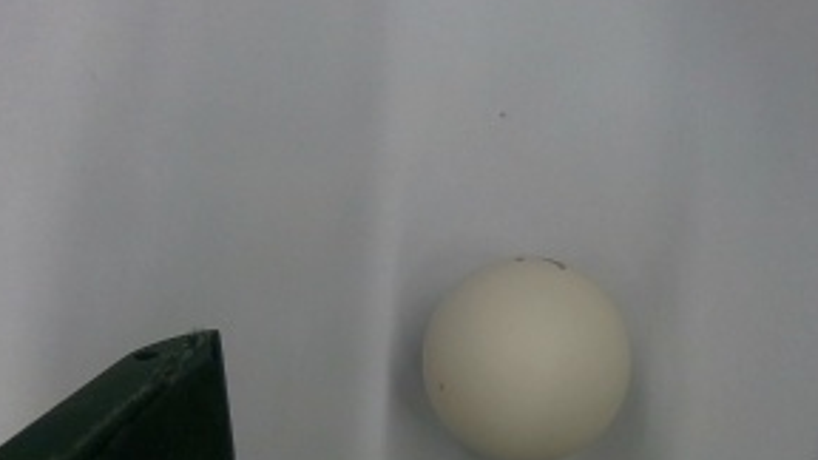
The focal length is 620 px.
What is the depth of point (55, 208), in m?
0.15
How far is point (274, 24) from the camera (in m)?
0.15
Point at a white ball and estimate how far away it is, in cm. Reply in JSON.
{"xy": [526, 342], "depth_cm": 10.6}
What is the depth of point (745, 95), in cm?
14.3
